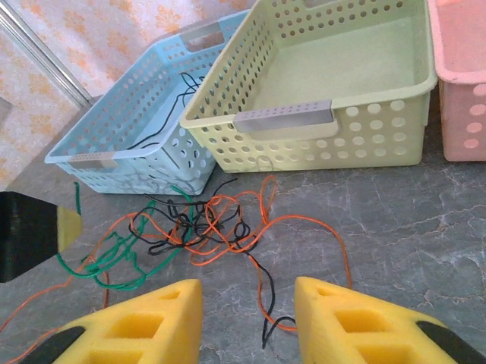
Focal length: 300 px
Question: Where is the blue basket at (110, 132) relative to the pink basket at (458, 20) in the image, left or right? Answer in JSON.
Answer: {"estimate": "left"}

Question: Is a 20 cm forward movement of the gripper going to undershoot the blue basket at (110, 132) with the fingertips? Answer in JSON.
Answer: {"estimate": true}

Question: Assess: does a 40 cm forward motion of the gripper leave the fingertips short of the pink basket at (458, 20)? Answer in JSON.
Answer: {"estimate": false}

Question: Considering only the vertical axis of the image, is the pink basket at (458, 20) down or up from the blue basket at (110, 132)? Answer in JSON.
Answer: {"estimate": "up"}

